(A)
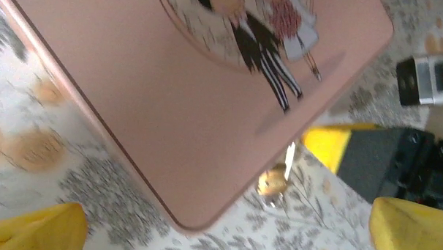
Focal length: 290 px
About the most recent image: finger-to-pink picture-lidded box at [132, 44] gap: 9.1 cm
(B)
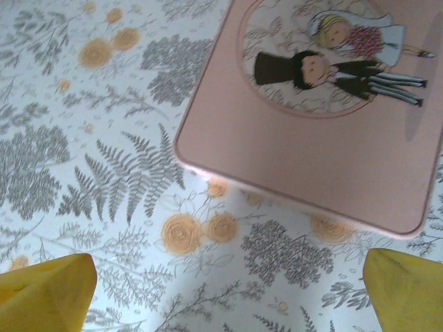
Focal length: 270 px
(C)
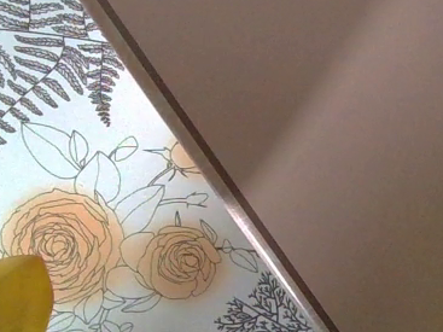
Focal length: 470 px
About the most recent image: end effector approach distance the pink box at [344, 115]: 1.2 cm
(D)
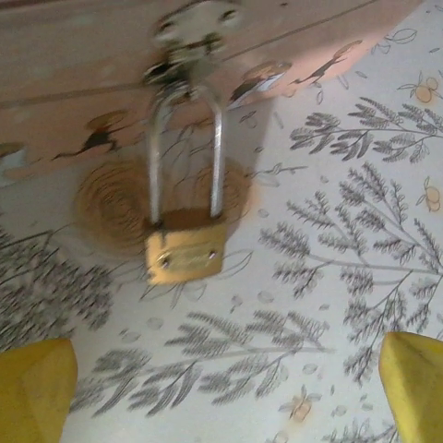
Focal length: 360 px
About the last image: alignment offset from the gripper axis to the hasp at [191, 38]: left: 0.9 cm, then up: 7.4 cm
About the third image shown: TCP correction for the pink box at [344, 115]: right: 1.1 cm, then up: 3.0 cm
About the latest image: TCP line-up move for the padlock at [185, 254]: left: 1.4 cm, then up: 0.5 cm
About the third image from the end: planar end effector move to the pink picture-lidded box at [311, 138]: right: 6.0 cm, then up: 0.7 cm
